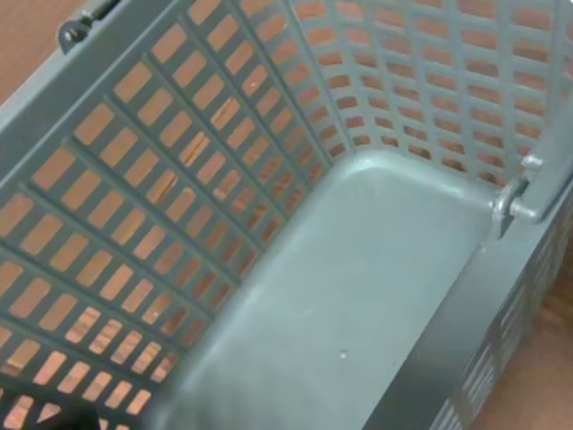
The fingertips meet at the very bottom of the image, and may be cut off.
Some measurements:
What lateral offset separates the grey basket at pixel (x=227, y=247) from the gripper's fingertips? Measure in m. Left: 0.111 m
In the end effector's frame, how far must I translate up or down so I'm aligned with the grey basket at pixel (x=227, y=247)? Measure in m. Down: 0.143 m
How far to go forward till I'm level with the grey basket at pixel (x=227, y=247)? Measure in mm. 341 mm
